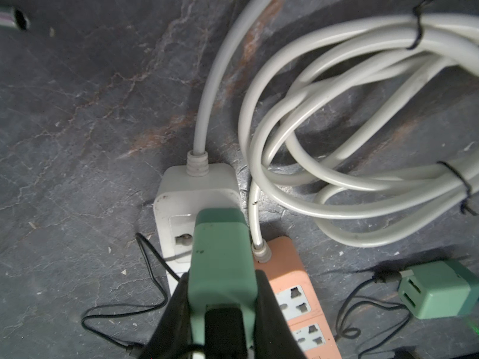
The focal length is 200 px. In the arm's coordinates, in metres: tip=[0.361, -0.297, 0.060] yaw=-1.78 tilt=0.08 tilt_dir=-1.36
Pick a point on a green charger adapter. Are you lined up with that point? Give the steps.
Green charger adapter: pixel (221, 248)
Where the gripper would land: (216, 212)
Offset right in the picture ≈ 0.000 m
Offset up in the picture ≈ 0.019 m (measured in the arm's xy plane; from this camera angle, the point appears below the landing spot)
Picture right, in the arm's axes = (cos(yaw), sin(yaw)) = (cos(-1.78), sin(-1.78)) = (-0.208, -0.978)
Picture up, in the arm's axes = (-sin(yaw), cos(yaw)) = (0.978, -0.208)
Move = offset right × picture right + offset up × picture up = 0.000 × (-0.208, -0.978) + 0.019 × (0.978, -0.208) = (0.019, -0.004) m
Goal = tip + move = (0.361, -0.297) + (0.019, -0.004) = (0.380, -0.301) m
Distance to move = √(0.019² + (-0.004)²) = 0.019 m
Lined up (within 0.02 m)? 0.019 < 0.02, so yes
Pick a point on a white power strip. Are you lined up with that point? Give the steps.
White power strip: pixel (180, 198)
Where the gripper would land: (216, 212)
Offset right in the picture ≈ -0.020 m
Offset up in the picture ≈ 0.031 m
Picture right, in the arm's axes = (cos(yaw), sin(yaw)) = (cos(-1.78), sin(-1.78)) = (-0.208, -0.978)
Picture up, in the arm's axes = (-sin(yaw), cos(yaw)) = (0.978, -0.208)
Move = offset right × picture right + offset up × picture up = -0.020 × (-0.208, -0.978) + 0.031 × (0.978, -0.208) = (0.034, 0.013) m
Goal = tip + move = (0.361, -0.297) + (0.034, 0.013) = (0.395, -0.284) m
Distance to move = √(0.034² + 0.013²) = 0.036 m
Lined up (within 0.02 m)? 0.036 ≥ 0.02, so no
